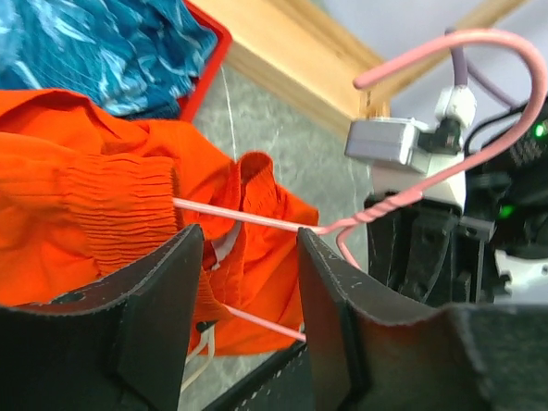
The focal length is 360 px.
Moving the blue garment at pixel (105, 33) the greatest distance sideways to touch a side border, which border, left or right, would it touch?
A. right B. left
Answer:
A
In a vertically flipped version of this photo, is the blue garment at pixel (105, 33) on the right or left?
A. left B. right
Answer:
A
